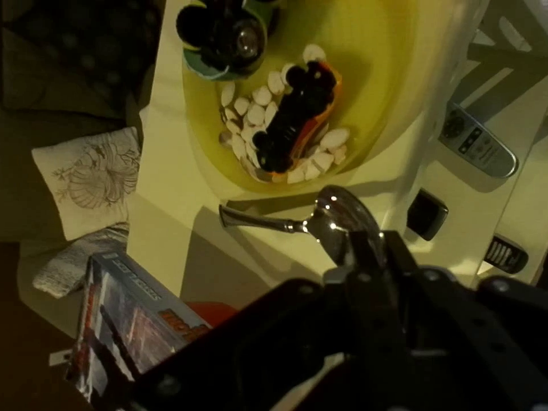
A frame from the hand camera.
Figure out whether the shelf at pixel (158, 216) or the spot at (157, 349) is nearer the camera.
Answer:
The spot at (157, 349)
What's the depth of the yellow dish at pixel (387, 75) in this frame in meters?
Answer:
0.220 m
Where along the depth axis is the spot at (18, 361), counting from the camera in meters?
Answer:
2.170 m
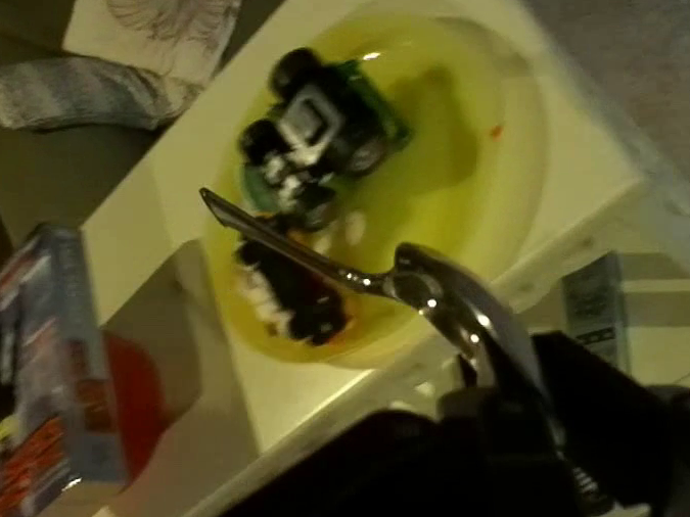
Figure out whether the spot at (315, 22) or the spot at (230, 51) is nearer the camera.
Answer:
The spot at (315, 22)
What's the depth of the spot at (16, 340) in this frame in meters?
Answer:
0.436 m
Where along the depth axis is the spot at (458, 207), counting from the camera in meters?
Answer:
0.342 m
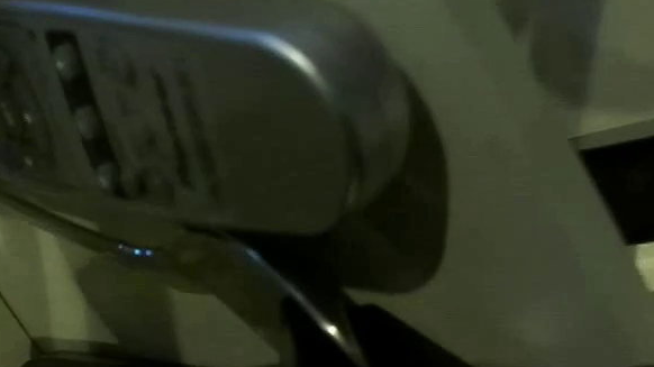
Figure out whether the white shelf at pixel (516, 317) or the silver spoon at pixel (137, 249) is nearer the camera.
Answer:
The white shelf
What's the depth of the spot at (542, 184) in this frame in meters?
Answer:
0.138 m
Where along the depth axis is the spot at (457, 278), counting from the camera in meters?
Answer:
0.156 m
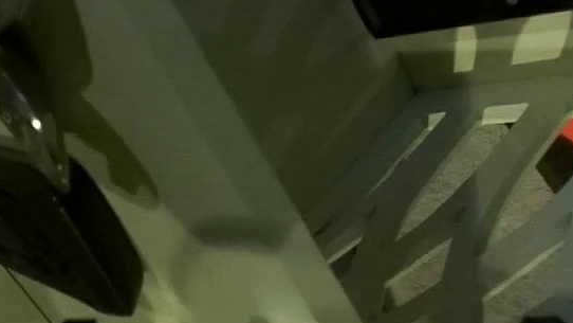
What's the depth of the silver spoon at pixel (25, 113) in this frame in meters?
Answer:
0.193 m
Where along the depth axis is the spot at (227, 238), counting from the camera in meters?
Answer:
0.196 m
